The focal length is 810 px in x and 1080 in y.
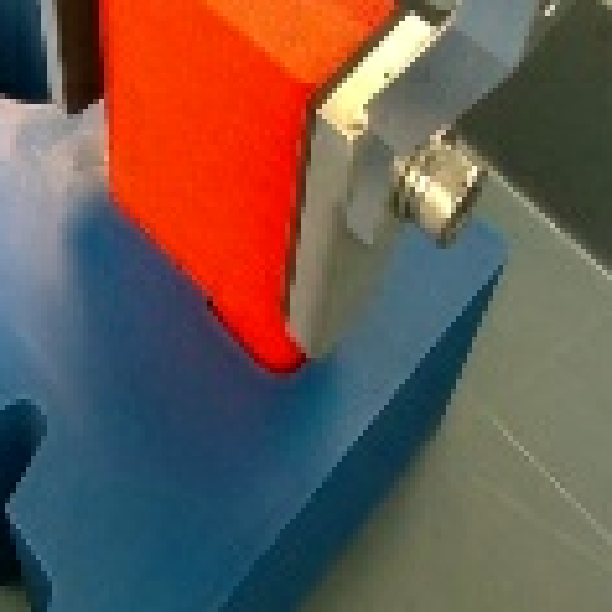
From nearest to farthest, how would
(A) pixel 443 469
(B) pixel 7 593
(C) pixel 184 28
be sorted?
(C) pixel 184 28 < (B) pixel 7 593 < (A) pixel 443 469

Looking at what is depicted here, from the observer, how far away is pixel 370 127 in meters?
0.11

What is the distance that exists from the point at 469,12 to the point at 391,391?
7.1 cm

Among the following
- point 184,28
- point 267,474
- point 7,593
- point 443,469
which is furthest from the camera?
point 443,469

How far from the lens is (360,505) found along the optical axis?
0.18 meters

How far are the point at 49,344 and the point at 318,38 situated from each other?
70 millimetres

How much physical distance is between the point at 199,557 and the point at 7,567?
0.06 meters

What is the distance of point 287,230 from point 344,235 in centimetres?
1.3

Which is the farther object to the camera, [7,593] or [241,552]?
[7,593]

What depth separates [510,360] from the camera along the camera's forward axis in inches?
8.95

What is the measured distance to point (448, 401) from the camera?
0.21 meters

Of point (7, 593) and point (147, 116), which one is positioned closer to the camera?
point (147, 116)

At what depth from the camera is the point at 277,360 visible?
0.15m

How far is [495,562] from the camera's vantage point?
20.0 cm

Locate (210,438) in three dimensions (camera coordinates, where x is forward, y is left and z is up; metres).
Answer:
(0.147, 0.018, -0.018)

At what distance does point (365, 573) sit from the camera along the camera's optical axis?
193 mm

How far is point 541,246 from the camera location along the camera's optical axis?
0.25 meters

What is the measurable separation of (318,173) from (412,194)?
1.3 cm

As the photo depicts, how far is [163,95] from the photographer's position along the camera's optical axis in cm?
13.3

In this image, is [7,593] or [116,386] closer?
[116,386]

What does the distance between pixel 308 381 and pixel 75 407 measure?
44mm

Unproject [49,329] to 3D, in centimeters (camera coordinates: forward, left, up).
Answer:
(15.2, 5.0, -0.3)

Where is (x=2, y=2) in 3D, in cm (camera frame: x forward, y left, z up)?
(20.8, 8.1, 6.1)
